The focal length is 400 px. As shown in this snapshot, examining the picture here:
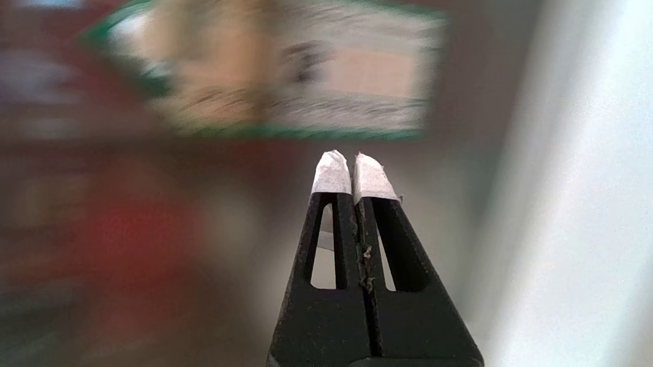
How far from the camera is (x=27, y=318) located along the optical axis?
0.961 feet

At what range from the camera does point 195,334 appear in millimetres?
358

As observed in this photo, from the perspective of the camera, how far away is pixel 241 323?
0.374 meters

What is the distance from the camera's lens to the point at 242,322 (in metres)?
0.374

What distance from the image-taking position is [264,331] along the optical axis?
15.27 inches

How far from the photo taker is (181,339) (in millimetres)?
354

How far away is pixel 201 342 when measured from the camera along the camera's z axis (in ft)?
1.194

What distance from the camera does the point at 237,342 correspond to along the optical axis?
37.7 centimetres

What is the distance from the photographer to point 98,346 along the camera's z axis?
0.326 m
